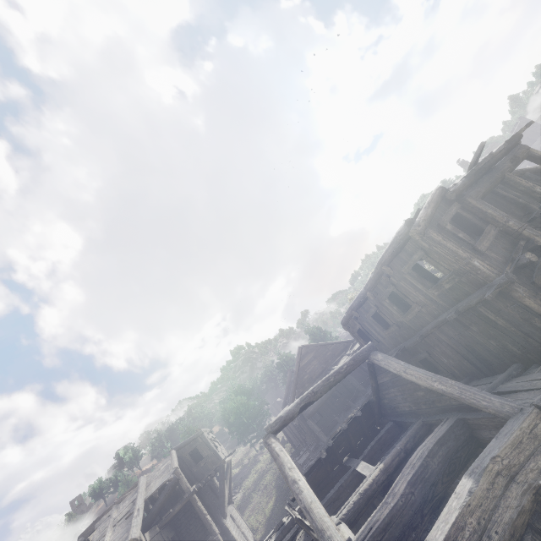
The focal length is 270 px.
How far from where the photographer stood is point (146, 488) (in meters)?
18.2

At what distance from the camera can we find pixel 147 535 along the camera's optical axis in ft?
49.2

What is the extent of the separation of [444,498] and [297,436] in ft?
74.4

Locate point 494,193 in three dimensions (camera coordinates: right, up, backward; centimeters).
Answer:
(1025, 353, -1235)

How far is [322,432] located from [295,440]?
1332cm

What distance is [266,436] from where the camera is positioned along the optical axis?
9227 millimetres

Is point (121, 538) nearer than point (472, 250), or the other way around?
point (472, 250)

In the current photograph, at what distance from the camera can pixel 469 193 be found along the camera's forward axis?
29.7ft

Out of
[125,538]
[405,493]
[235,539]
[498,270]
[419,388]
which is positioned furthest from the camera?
[235,539]

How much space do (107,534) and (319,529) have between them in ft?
59.0

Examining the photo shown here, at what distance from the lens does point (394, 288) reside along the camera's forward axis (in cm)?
1078

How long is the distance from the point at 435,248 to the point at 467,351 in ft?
13.8

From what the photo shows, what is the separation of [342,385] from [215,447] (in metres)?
11.3

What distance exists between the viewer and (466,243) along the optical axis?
27.1 ft

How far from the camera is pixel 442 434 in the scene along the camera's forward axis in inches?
281

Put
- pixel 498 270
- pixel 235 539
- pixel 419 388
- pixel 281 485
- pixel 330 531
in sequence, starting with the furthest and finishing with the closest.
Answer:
pixel 281 485 → pixel 235 539 → pixel 419 388 → pixel 498 270 → pixel 330 531

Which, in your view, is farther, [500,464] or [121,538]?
[121,538]

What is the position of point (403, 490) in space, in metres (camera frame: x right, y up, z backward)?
(3.22, -5.33, -6.54)

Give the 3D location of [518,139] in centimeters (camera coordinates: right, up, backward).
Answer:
(967, 512, -1054)

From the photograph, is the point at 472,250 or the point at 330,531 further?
the point at 472,250

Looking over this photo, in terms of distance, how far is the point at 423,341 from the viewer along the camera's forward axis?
36.9 ft

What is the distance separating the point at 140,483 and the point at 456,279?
22951mm

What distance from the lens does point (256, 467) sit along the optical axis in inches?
1455
